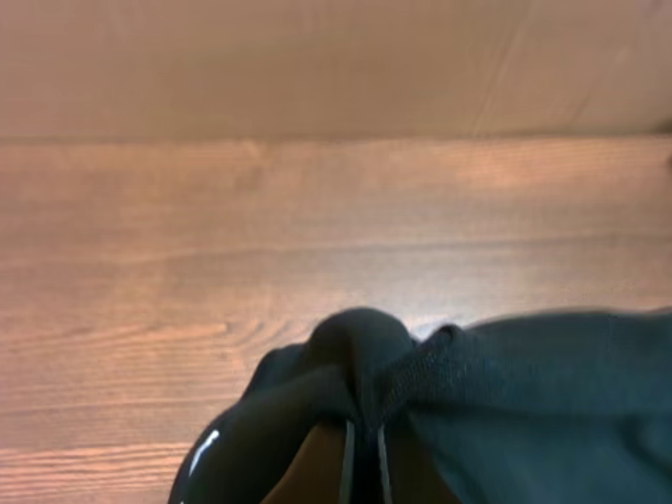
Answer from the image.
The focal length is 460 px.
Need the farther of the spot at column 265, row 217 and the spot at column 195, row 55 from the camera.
That's the spot at column 265, row 217.
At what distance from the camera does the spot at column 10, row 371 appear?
Its depth is about 49.3 centimetres.
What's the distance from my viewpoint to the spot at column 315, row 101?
I'd estimate 55.1 centimetres.
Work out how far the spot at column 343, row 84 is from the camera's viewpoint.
It's about 52.5 centimetres away.
